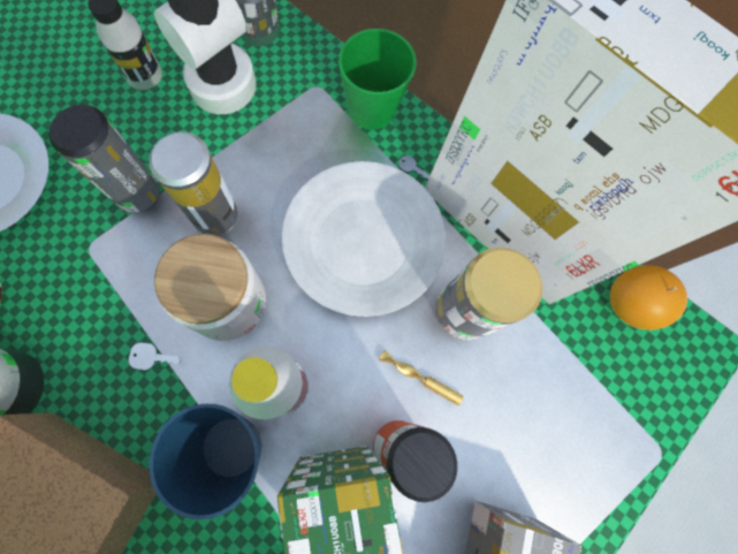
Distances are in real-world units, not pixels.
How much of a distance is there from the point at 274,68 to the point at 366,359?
0.381m

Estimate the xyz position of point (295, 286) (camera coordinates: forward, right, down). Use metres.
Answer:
(0.508, -0.083, 0.010)

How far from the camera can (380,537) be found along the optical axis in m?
0.272

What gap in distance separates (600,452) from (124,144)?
1.858 ft

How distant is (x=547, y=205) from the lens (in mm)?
406

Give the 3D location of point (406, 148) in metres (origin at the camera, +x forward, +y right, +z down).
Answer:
(0.564, 0.044, -0.156)

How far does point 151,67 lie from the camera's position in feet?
1.768

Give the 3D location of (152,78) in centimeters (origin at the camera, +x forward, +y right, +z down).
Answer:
(55.1, -26.6, -24.3)

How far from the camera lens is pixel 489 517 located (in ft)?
1.375

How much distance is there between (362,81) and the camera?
561 mm

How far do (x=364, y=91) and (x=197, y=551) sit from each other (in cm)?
48.8

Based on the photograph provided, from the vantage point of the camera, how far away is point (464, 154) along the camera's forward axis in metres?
0.441

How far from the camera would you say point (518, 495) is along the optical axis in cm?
47.1

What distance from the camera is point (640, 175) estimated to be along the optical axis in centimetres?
31.6

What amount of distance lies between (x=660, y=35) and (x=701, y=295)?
1202mm

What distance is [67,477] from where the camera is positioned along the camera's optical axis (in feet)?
1.210
